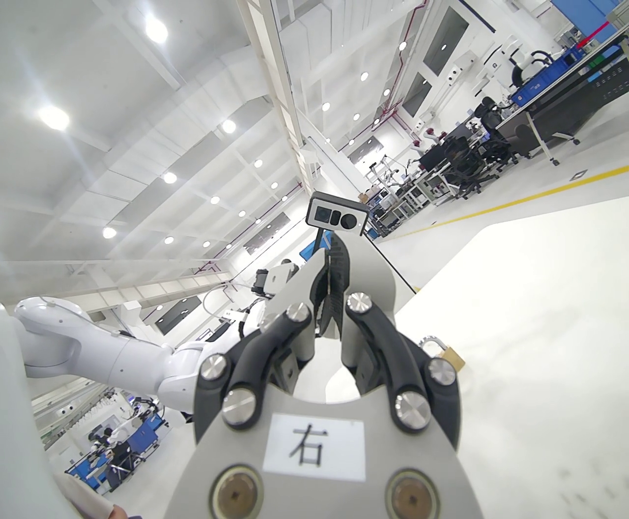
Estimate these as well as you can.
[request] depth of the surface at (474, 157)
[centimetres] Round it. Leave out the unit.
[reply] 416
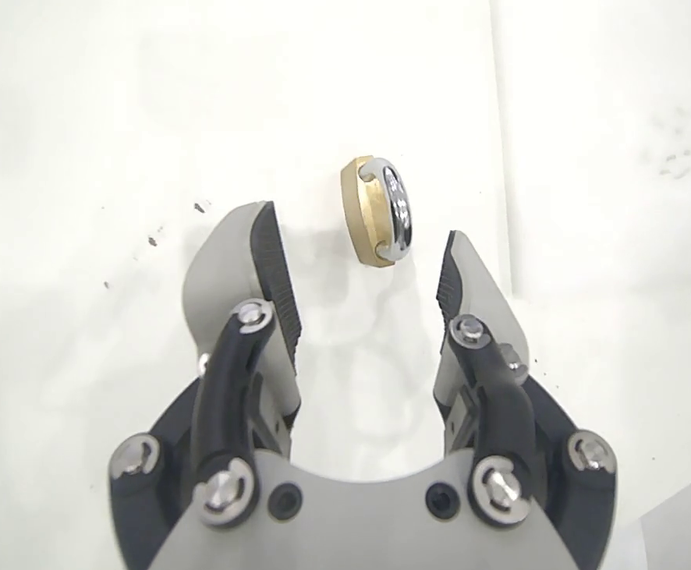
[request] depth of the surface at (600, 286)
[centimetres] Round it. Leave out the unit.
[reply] 20
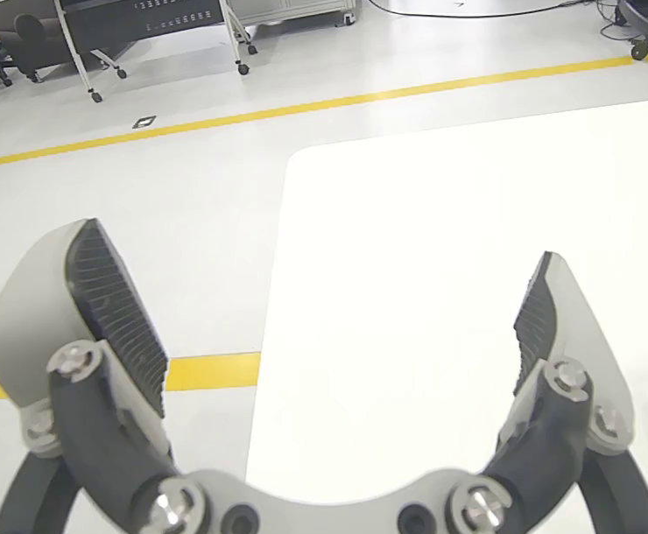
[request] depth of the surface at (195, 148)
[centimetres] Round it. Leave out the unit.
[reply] 205
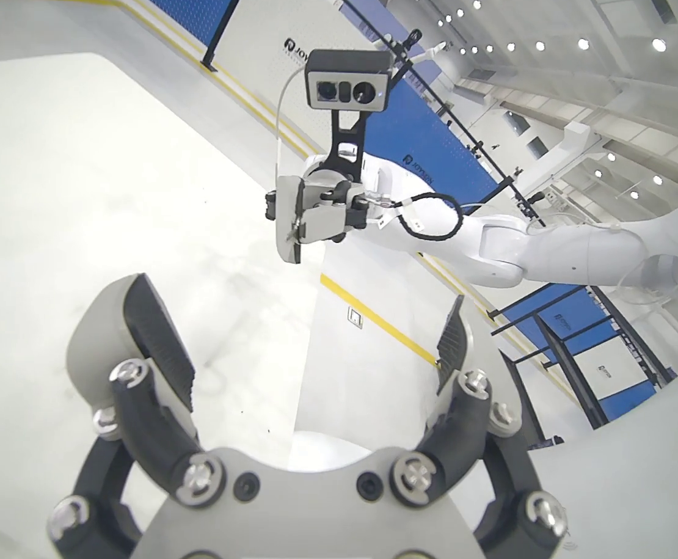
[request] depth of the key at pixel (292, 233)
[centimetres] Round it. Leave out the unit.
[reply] 20
